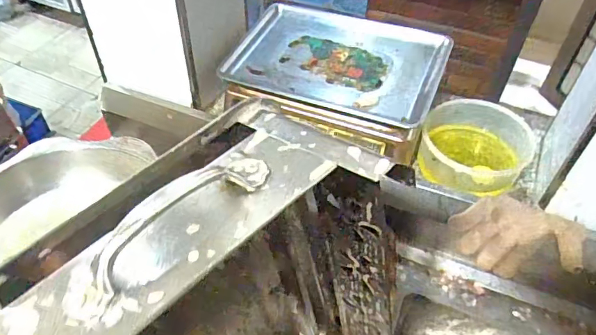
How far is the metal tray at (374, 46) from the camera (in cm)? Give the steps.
Opposite edges: (242, 40), (438, 86)
Real span ≈ 34.5 cm
Span in the image = √((438 - 242)² + (86 - 40)²) = 201 px
Focal length ≈ 470 px
Distance = focal length · real span / span in the image = 470 · 34.5 / 201 = 80.7 cm
